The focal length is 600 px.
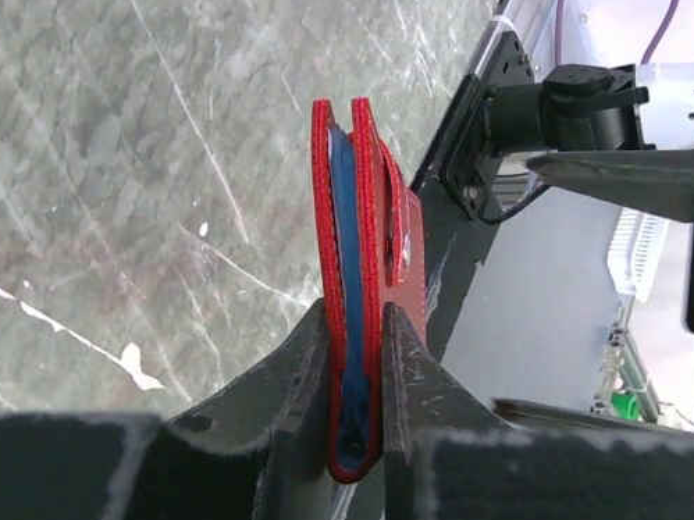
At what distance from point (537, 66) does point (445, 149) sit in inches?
8.59

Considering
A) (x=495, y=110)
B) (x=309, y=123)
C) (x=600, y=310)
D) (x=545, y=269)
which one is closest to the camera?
(x=309, y=123)

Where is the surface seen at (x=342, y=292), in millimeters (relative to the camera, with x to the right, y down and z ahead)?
(-1, 6, 118)

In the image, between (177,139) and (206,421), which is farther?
(177,139)

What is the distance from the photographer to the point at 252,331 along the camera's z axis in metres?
0.38

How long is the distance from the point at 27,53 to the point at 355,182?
22.6 centimetres

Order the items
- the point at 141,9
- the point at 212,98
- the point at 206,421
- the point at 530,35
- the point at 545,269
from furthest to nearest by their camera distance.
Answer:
the point at 545,269
the point at 530,35
the point at 212,98
the point at 141,9
the point at 206,421

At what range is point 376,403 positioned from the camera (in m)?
0.09

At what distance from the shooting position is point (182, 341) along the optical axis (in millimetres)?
344

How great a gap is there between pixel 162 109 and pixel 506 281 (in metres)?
0.41

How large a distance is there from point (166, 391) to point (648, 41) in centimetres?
72.3

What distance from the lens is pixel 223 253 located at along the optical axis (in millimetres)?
361

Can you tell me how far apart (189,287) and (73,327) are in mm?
66

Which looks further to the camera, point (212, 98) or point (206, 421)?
point (212, 98)

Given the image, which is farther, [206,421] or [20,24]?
[20,24]

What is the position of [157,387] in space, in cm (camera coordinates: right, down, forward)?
(-10.2, 6.9, 33.4)

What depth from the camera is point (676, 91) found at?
16.94 inches

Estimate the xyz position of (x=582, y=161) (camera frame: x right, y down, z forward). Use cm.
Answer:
(6.4, -2.7, 15.8)

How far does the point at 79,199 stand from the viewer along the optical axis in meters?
0.30

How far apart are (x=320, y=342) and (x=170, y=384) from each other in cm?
25.3

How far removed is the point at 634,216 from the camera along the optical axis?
87.3cm

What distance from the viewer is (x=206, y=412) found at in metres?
0.08

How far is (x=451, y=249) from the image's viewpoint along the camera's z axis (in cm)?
53.1
